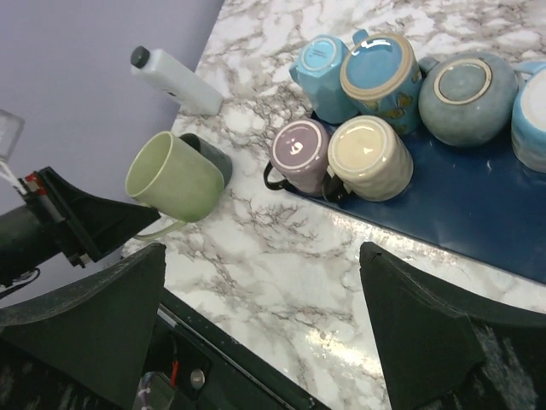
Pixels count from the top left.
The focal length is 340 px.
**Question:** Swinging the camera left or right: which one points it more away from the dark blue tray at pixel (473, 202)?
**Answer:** left

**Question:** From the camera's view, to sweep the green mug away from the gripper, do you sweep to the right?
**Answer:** no

